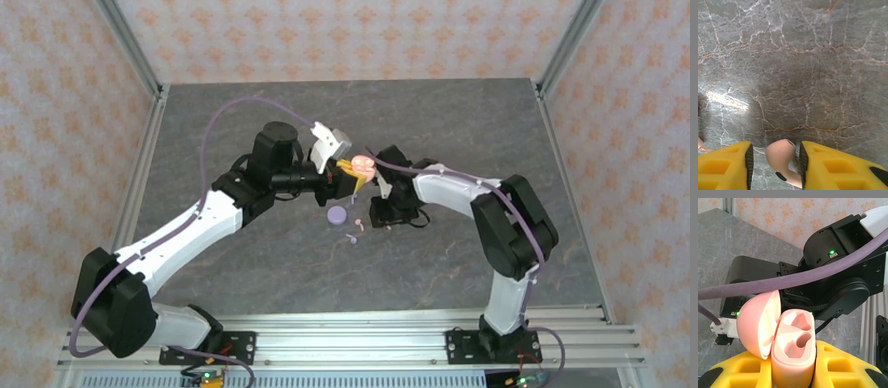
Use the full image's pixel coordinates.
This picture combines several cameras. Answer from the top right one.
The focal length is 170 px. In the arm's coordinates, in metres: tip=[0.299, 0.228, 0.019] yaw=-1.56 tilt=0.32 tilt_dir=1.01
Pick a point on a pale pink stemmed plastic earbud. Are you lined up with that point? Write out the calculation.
Pale pink stemmed plastic earbud: at (780, 160)
Going straight down, the gripper lands at: (776, 148)
Error right in the image ≈ 0.004 m
Error up in the image ≈ -0.002 m
Image right, in the arm's axes = (cos(yaw), sin(yaw)) = (cos(-1.56), sin(-1.56)) = (0.011, -1.000)
Image up, in the arm's axes = (-sin(yaw), cos(yaw)) = (1.000, 0.011)
Move = error right × image right + error up × image up = 0.004 × (0.011, -1.000) + (-0.002) × (1.000, 0.011) = (-0.002, -0.004) m
Goal = tip + move = (0.299, 0.228) + (-0.002, -0.004) = (0.297, 0.224) m
Length of the move = √((-0.002)² + (-0.004)²) = 0.004 m
Lined up (within 0.02 m)? 0.004 < 0.02, so yes
